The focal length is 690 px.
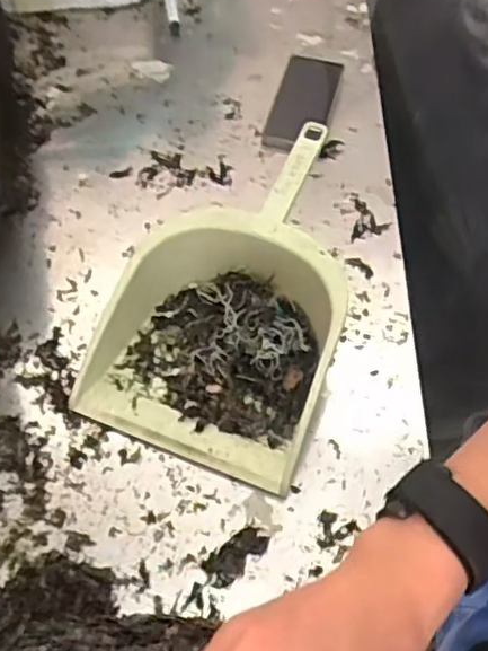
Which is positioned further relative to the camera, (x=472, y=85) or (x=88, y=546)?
(x=472, y=85)

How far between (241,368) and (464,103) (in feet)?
1.798

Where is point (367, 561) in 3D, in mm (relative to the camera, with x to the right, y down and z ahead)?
(53, 102, 290)

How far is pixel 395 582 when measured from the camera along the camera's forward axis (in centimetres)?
27.6

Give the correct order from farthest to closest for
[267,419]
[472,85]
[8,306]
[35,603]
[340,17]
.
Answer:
[340,17]
[472,85]
[8,306]
[267,419]
[35,603]

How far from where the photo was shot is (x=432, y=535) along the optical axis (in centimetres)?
29.0

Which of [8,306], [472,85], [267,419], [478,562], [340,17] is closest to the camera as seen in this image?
[478,562]

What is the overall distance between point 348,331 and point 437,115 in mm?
454

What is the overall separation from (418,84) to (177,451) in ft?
2.257

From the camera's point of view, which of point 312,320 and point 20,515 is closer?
point 20,515

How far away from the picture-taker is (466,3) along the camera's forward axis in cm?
97.4

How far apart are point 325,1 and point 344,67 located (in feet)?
0.562

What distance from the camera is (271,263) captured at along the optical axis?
68.4 centimetres

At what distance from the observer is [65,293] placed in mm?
745

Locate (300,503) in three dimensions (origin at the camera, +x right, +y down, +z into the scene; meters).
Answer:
(0.051, 0.161, 0.613)

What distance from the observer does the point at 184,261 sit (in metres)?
0.716

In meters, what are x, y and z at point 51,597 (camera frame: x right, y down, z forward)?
(-0.158, 0.223, 0.557)

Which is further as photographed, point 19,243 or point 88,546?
point 19,243

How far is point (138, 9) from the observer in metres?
1.053

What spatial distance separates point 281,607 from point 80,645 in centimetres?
13.0

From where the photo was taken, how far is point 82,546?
1.928ft

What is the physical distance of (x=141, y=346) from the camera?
0.701 metres

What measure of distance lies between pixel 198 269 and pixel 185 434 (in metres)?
0.180
